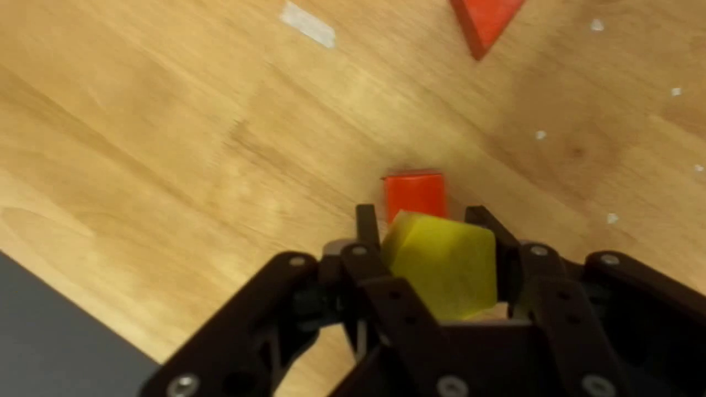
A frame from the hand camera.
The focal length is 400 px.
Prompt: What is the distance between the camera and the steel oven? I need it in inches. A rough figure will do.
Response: Not found

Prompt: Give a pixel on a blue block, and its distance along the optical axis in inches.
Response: No blue block visible

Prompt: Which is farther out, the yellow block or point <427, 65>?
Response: Point <427, 65>

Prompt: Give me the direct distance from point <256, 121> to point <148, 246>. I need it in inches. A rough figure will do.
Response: 6 inches

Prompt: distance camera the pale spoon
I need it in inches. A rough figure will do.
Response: Not visible

